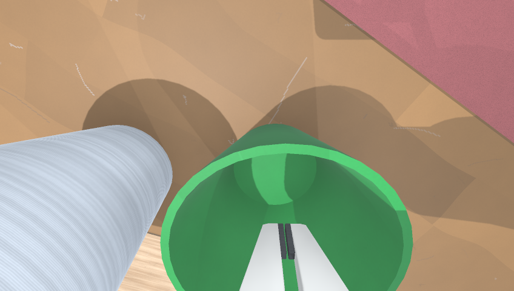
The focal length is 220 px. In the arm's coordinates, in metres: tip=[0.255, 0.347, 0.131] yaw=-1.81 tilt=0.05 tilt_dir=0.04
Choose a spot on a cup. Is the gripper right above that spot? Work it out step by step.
Cup: pixel (283, 194)
Going straight down, the gripper lands at: (277, 172)
Error right in the image ≈ 0.005 m
Error up in the image ≈ -0.017 m
Image right, in the arm's axes = (cos(yaw), sin(yaw)) = (cos(-1.81), sin(-1.81)) = (-0.237, -0.972)
Image up, in the arm's axes = (-sin(yaw), cos(yaw)) = (0.972, -0.237)
Move = error right × image right + error up × image up = 0.005 × (-0.237, -0.972) + (-0.017) × (0.972, -0.237) = (-0.018, -0.001) m
Goal = tip + move = (0.255, 0.347) + (-0.018, -0.001) = (0.237, 0.346) m
Distance to move = √((-0.018)² + (-0.001)²) = 0.018 m
Lined up (within 0.02 m)? 0.018 < 0.02, so yes
